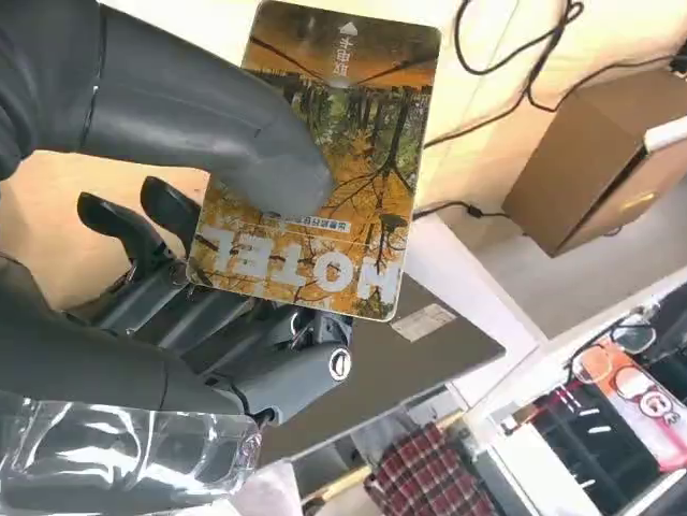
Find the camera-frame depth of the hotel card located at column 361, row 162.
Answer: It's roughly 12.2 centimeters from the lens.
